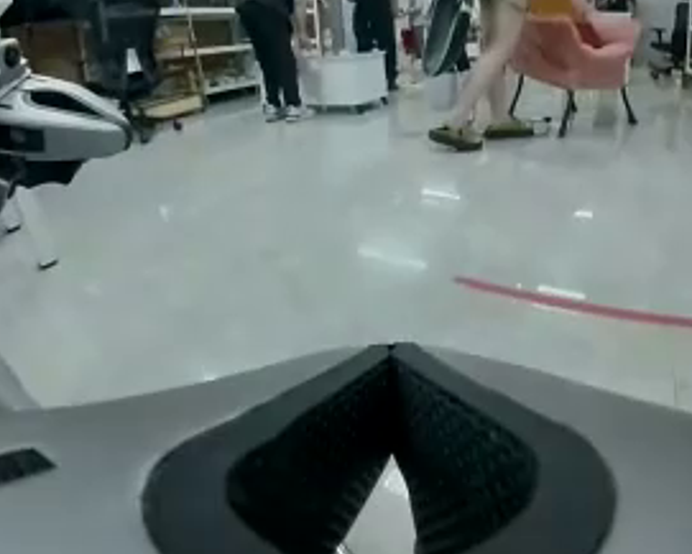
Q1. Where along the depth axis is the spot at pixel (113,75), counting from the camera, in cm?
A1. That's 210.7 cm.

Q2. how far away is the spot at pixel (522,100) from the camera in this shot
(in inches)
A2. Roughly 94.8 in.

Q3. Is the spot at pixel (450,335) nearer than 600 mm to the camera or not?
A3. No.

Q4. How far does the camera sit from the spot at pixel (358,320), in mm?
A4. 779 mm.

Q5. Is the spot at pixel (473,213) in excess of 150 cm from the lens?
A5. No.

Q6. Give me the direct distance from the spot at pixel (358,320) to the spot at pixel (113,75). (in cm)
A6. They're about 243.2 cm apart.

